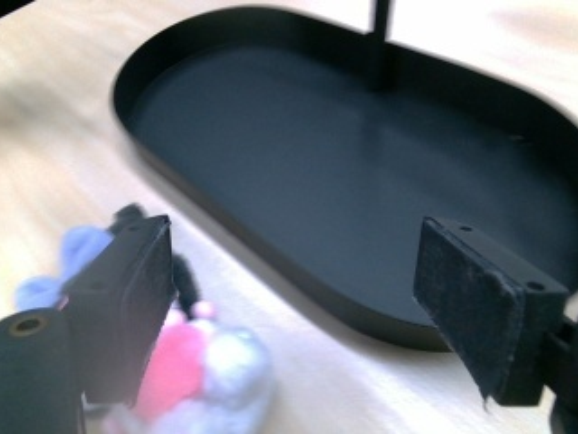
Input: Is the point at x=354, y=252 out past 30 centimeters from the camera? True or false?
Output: false
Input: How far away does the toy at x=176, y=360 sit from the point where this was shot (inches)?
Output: 5.2
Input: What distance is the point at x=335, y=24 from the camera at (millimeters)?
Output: 261
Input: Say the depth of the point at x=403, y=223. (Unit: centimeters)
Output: 20.5
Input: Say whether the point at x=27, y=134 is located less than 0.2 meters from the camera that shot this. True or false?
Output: false
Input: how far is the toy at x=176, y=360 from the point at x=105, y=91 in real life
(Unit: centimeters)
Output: 24.9
